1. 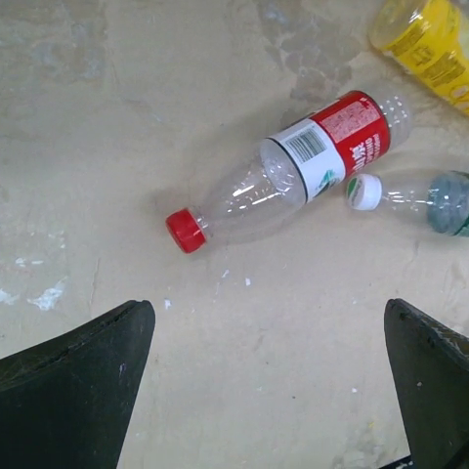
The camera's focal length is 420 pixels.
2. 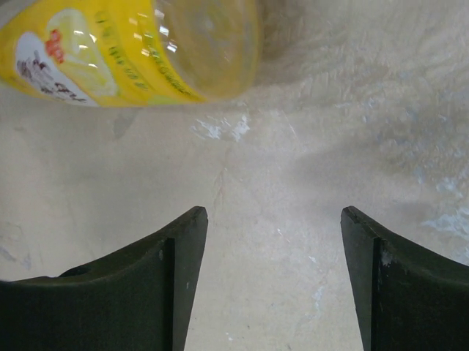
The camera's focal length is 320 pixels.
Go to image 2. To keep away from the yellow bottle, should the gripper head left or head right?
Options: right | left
right
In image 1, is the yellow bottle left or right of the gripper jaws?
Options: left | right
right
